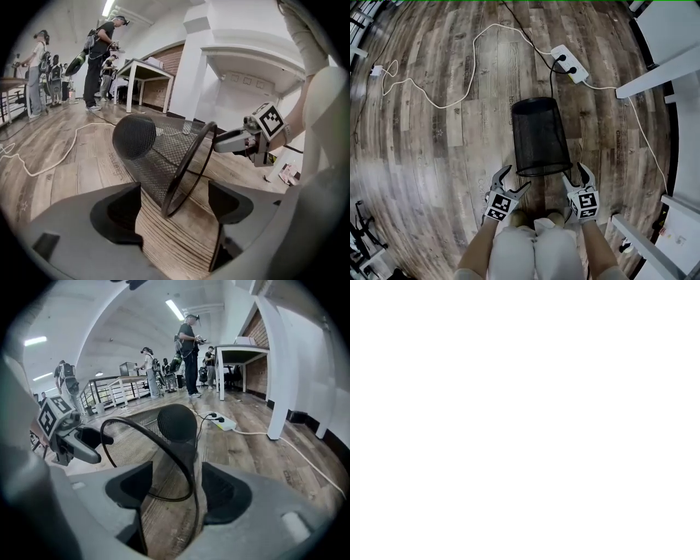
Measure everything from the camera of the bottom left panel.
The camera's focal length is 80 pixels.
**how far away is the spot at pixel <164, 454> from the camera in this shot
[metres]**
Around 0.341 m.

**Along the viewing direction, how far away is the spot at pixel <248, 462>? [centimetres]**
Around 22.3 cm.

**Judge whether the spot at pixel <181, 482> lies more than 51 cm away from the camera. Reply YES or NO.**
NO.

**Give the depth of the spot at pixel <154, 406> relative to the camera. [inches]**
Around 50.5 in.

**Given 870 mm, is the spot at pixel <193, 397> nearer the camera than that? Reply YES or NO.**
NO.

